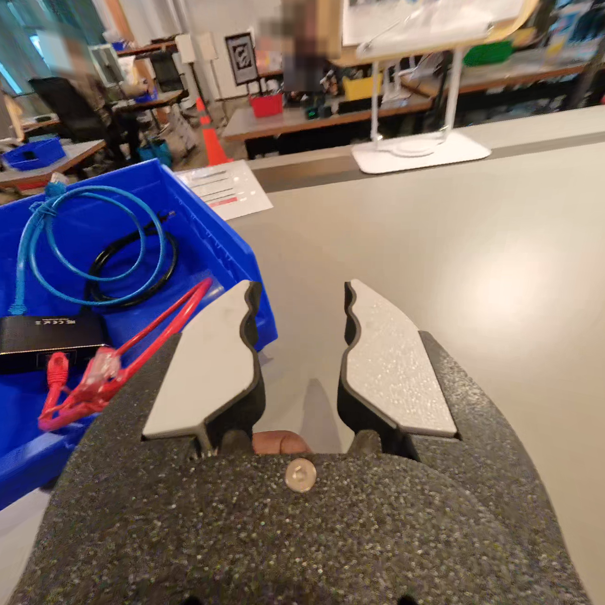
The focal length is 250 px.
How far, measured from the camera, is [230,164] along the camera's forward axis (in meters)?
0.589

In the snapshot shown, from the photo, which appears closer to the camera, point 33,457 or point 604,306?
point 33,457

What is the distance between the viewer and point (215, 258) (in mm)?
258

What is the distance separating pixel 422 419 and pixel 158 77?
6638 millimetres

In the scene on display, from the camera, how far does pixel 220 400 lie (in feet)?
0.222

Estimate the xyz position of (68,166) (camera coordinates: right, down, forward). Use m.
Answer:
(-1.541, -0.895, 1.674)

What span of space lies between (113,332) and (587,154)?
2.383ft

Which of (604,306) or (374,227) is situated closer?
(604,306)

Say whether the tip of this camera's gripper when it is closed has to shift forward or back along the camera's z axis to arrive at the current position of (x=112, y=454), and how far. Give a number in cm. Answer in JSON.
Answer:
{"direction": "back", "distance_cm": 8.7}

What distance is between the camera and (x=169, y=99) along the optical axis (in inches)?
126.67

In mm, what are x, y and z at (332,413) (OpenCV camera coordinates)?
(22, 81, 186)

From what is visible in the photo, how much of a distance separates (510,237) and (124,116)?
14.209 feet

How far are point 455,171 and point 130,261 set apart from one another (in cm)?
52.6

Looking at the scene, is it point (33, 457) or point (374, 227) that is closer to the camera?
point (33, 457)

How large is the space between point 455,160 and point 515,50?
92.86 inches

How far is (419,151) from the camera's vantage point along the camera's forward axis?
48.2 cm

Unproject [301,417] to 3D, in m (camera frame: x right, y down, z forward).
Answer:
(-0.001, 0.085, 0.187)

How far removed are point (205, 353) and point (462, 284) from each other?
26.0 centimetres

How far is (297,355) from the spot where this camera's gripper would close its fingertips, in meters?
0.098

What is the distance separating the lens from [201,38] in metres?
3.873

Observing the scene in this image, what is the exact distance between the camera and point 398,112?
141.2cm

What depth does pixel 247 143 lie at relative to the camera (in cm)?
162.6

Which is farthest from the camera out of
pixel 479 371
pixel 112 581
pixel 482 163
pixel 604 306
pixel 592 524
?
pixel 482 163

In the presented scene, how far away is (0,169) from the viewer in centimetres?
171.9

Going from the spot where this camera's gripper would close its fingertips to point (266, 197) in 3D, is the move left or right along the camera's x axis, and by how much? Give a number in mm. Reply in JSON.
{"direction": "left", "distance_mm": 63}

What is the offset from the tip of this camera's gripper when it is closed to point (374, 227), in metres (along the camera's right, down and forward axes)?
(0.098, -0.091, 0.200)

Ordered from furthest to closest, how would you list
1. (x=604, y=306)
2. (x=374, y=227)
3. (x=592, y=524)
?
(x=374, y=227)
(x=604, y=306)
(x=592, y=524)
